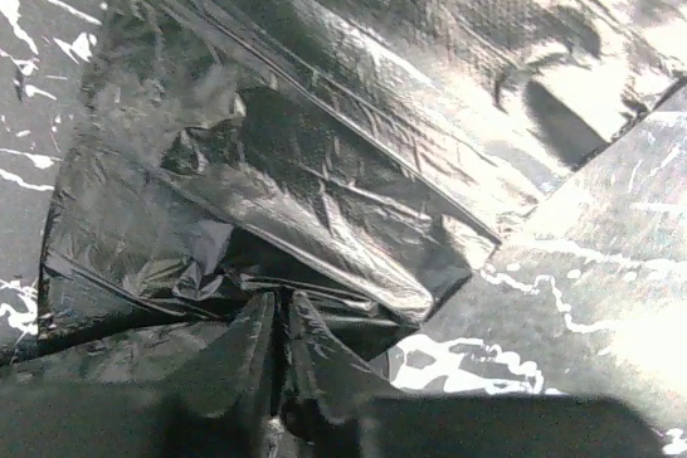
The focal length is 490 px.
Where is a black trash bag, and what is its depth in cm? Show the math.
Position in the image: (330, 117)
Edge pixels: (76, 140), (599, 150)
Size in pixels = √((599 - 76)² + (150 - 140)²) = 523 px
Actual size ≈ 13.5 cm
Distance = focal length · actual size / size in pixels = 490 · 13.5 / 523 = 12.6 cm
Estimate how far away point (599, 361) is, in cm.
15.3
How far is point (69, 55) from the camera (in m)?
0.121
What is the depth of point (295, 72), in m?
0.115
